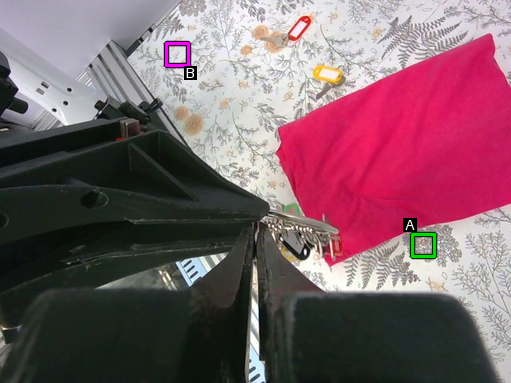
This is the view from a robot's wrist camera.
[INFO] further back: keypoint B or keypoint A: keypoint B
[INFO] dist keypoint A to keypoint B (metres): 0.546
